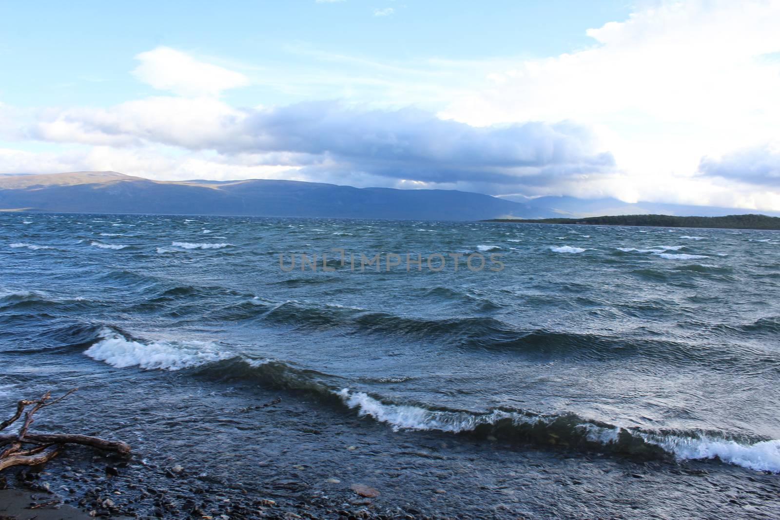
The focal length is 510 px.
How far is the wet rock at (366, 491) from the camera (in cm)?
508.6
